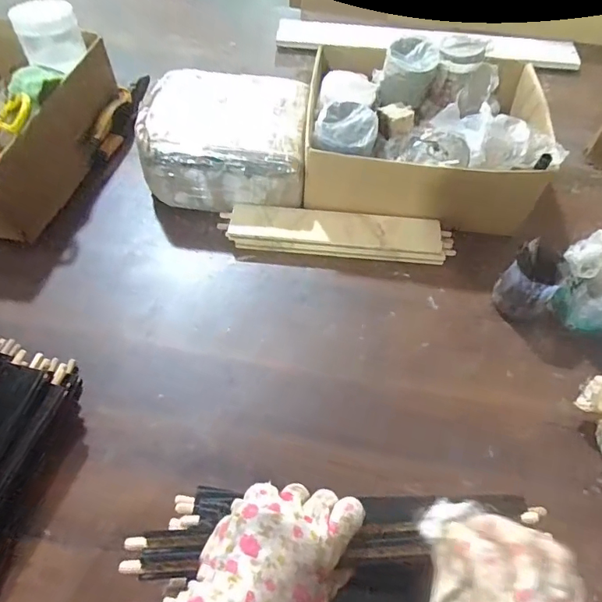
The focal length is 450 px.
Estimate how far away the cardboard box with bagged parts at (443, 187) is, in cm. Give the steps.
Opposite edges: (304, 136), (554, 136)
Physical size ≈ 35.5 cm
Size in the image = 554 - 304 = 250 px
Depth = focal length · physical size / size in the image = 450 · 35.5 / 250 = 63.9 cm
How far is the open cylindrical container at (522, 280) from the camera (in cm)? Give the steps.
Opposite edges: (553, 250), (503, 318)
Physical size ≈ 10.6 cm
Size in the image = √((553 - 503)² + (318 - 250)²) = 84 px
Depth = focal length · physical size / size in the image = 450 · 10.6 / 84 = 56.8 cm
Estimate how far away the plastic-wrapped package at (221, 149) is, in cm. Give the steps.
Opposite edges: (134, 139), (302, 139)
Physical size ≈ 24.9 cm
Size in the image = 302 - 134 = 168 px
Depth = focal length · physical size / size in the image = 450 · 24.9 / 168 = 66.7 cm
